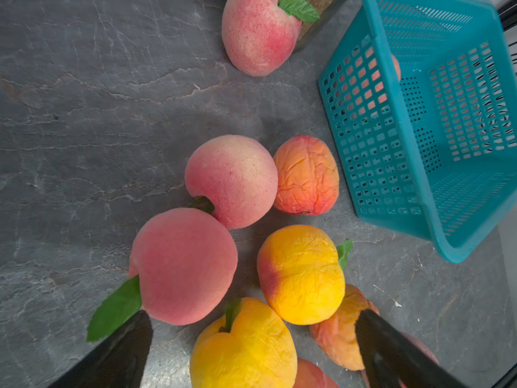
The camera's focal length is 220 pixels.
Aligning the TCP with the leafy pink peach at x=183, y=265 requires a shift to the left.
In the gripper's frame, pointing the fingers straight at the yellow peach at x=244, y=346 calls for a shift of 6 mm left and 58 mm down.
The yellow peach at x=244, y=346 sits 63 mm from the gripper's fingertips.
